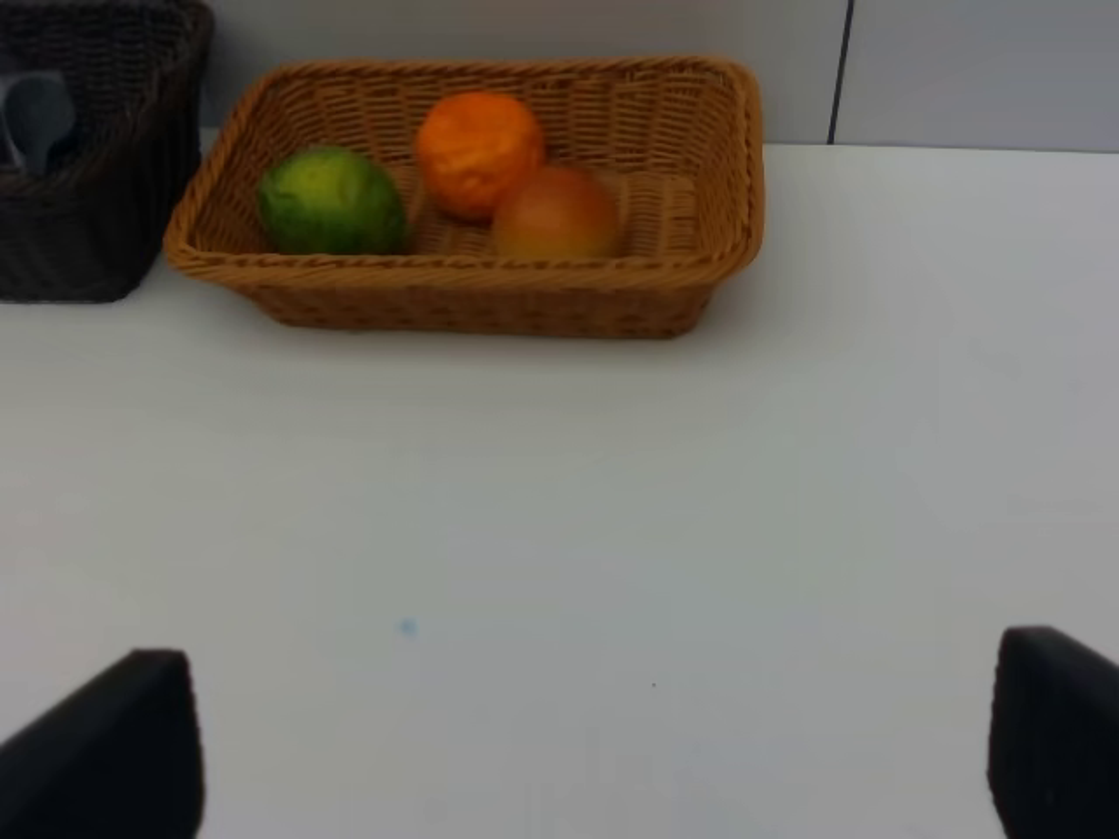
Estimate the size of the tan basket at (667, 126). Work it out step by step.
Physical size ≈ 29.9 cm
Opposite edges: (186, 197), (763, 197)
Apparent size = 763 - 186 = 577 px
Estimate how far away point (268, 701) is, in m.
0.427
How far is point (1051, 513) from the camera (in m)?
0.477
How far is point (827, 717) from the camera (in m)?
0.412
